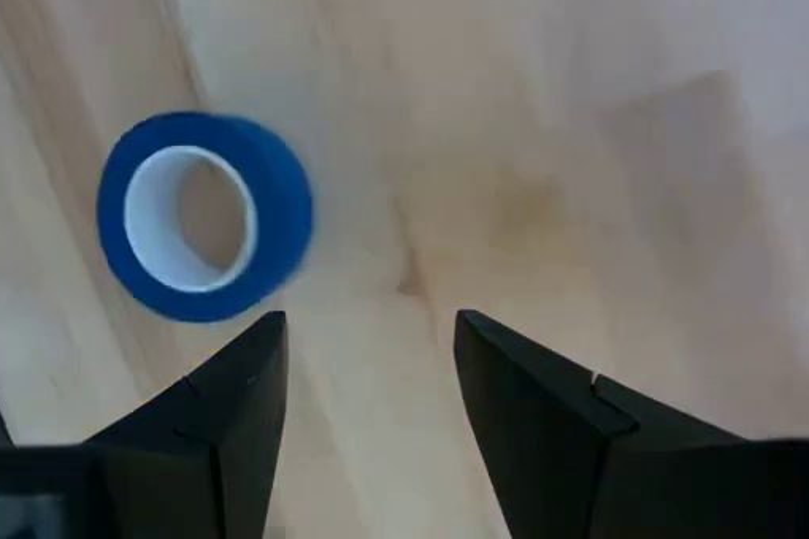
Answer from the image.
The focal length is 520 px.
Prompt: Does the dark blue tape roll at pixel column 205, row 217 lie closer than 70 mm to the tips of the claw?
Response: no

